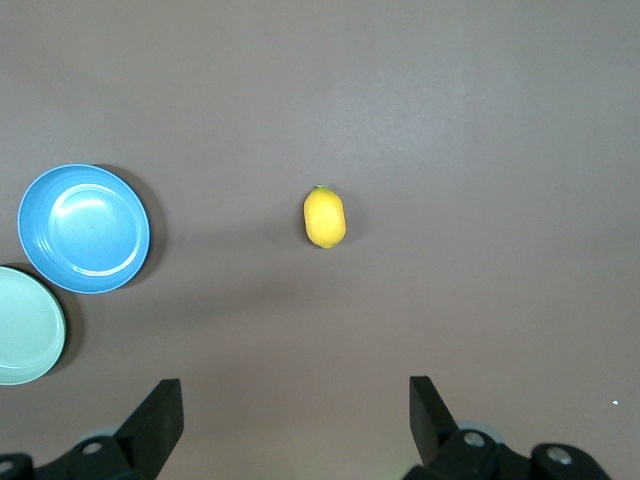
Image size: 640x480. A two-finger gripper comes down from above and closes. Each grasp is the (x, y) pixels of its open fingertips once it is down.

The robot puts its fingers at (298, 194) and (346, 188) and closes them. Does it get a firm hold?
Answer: No

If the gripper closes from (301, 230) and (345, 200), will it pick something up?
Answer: Yes

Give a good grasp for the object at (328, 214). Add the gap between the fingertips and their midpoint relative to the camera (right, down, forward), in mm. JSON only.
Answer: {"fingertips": [[298, 218], [351, 214]], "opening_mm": 78, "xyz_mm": [4, -37, 573]}

